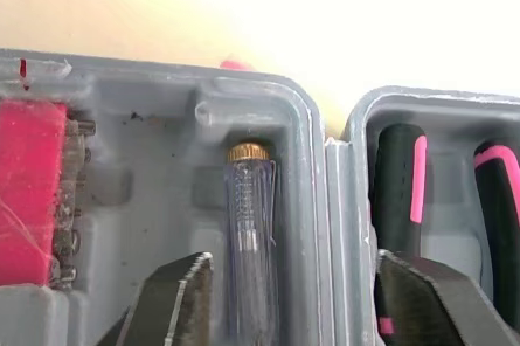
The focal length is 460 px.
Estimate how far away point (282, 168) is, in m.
0.12
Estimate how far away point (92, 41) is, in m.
0.13
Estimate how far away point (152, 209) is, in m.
0.12
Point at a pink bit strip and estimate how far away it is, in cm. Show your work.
Pixel: (421, 145)
Edge pixels: (416, 222), (421, 136)
Apparent size = sqrt((421 - 416)^2 + (222 - 136)^2) = 86 px
Actual size: about 2.4 cm
Depth = focal length * actual size / apparent size = 460 * 2.4 / 86 = 12.8 cm
